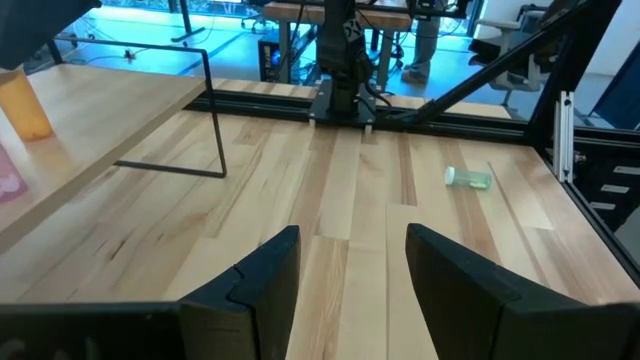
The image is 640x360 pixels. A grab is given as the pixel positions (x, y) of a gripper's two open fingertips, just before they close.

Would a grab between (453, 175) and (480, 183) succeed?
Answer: No

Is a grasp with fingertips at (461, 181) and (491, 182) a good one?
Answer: No

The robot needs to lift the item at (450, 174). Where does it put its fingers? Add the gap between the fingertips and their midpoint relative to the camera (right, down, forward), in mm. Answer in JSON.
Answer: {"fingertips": [[440, 174], [493, 184]], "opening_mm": 78, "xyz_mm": [221, -6, 497]}

